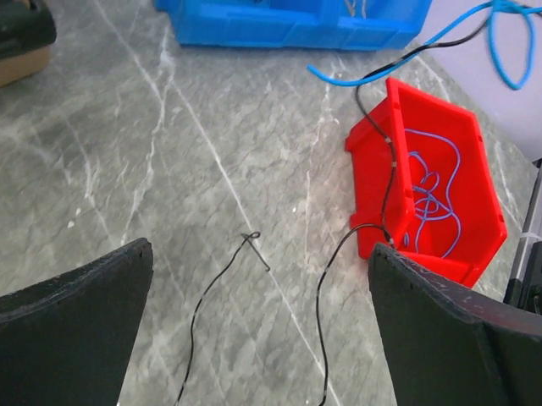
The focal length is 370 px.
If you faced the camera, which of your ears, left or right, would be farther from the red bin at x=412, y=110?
Right.
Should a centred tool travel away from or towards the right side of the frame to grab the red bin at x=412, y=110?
Towards.
